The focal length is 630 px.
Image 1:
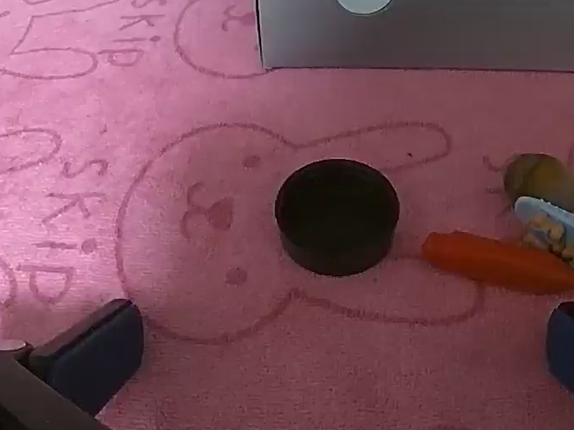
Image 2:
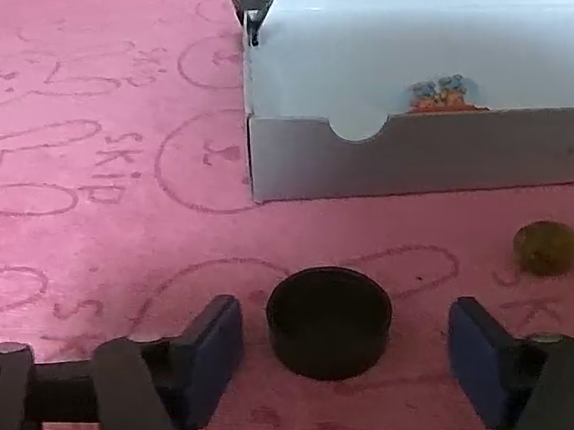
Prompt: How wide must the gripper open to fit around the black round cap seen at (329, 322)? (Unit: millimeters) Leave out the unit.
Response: 33

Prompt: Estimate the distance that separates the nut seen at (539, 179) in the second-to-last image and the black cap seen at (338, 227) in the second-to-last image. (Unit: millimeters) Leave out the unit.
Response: 60

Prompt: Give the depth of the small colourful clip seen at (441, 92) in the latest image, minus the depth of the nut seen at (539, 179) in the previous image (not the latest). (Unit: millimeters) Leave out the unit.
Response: 108

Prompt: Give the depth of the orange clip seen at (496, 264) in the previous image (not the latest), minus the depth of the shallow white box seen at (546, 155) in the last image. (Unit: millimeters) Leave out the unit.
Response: -68

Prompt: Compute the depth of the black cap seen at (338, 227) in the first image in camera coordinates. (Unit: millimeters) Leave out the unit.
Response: 167

